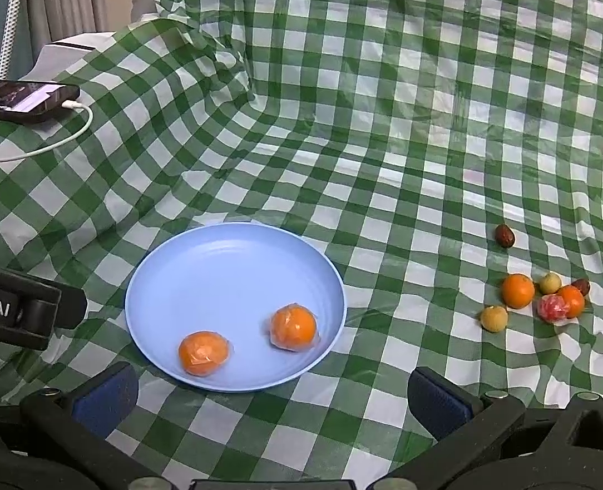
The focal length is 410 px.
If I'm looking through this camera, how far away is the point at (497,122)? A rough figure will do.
60 cm
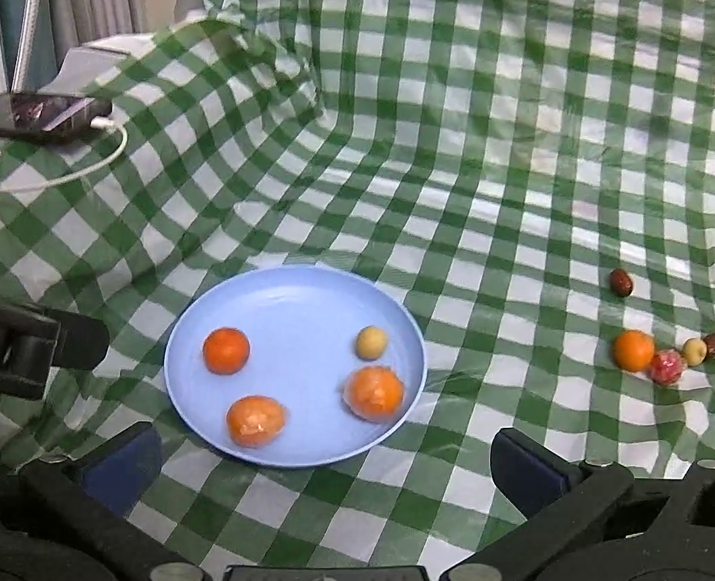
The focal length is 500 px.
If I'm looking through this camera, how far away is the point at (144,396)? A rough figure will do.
35 cm
